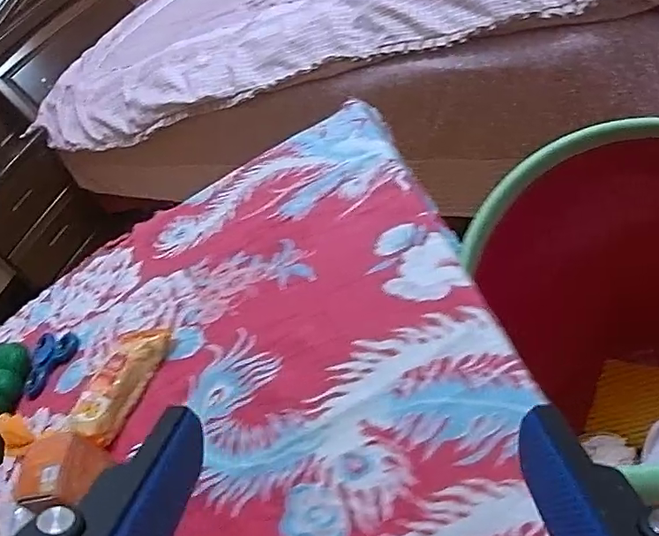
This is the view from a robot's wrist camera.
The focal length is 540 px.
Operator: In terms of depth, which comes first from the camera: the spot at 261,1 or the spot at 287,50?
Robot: the spot at 287,50
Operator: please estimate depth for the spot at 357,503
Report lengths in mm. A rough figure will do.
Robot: roughly 218 mm
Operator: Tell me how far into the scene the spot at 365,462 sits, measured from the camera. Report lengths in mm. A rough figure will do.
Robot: roughly 231 mm
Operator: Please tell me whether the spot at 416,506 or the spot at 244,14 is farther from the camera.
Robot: the spot at 244,14
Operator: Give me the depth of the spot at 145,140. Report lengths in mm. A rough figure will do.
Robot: roughly 1299 mm
